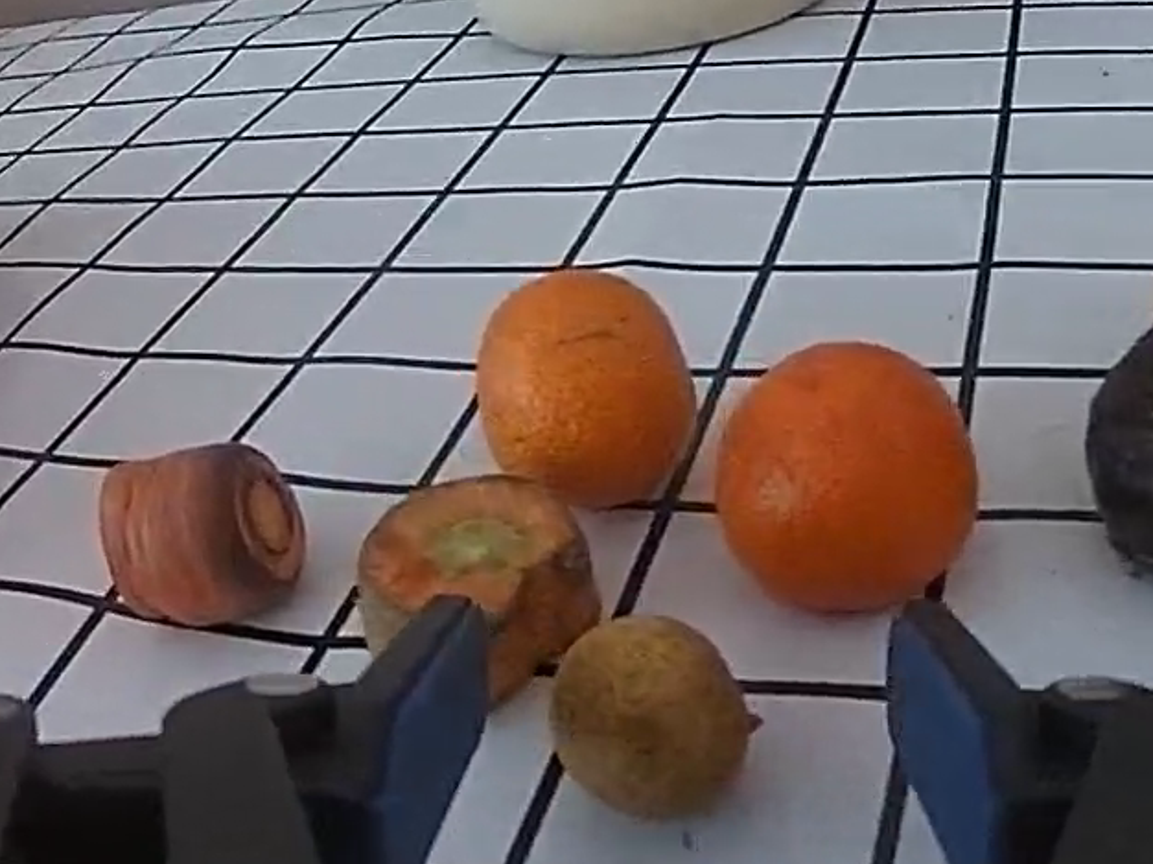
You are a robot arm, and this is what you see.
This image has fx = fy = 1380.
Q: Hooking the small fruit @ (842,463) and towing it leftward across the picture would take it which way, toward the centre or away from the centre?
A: toward the centre
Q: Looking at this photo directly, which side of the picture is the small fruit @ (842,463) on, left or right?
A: right
